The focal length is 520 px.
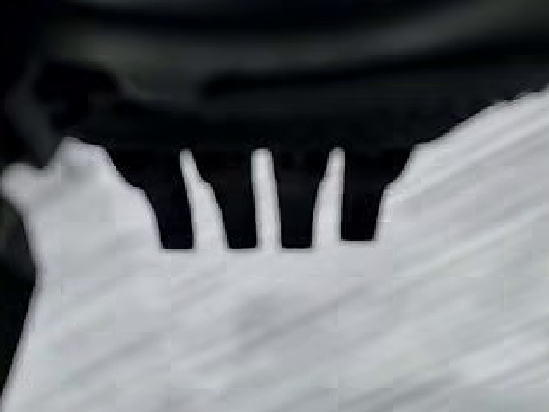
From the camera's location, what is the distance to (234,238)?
0.472 ft

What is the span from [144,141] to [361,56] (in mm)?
32

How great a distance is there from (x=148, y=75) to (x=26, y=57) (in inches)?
0.48

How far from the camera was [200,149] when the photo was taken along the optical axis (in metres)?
0.08

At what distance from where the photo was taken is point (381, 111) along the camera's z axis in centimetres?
7.3

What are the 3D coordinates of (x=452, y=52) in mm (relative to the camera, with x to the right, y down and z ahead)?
(21, -18, 65)

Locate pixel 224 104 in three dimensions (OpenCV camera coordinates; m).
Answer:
(-0.006, -0.012, 0.067)

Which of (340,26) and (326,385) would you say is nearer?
(340,26)

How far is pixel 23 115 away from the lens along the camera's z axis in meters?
0.06

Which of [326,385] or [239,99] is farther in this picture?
[326,385]

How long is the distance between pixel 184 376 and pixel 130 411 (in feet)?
0.34

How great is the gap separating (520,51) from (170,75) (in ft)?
0.14

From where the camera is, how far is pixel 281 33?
0.06 meters

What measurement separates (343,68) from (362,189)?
8.3cm

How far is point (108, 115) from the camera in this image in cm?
6.7

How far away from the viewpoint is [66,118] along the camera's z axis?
67 millimetres

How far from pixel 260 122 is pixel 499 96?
0.03m

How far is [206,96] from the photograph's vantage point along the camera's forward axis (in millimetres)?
65

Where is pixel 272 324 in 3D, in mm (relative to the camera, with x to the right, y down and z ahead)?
(-3, 180, 778)

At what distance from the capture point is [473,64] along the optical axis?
0.07 m
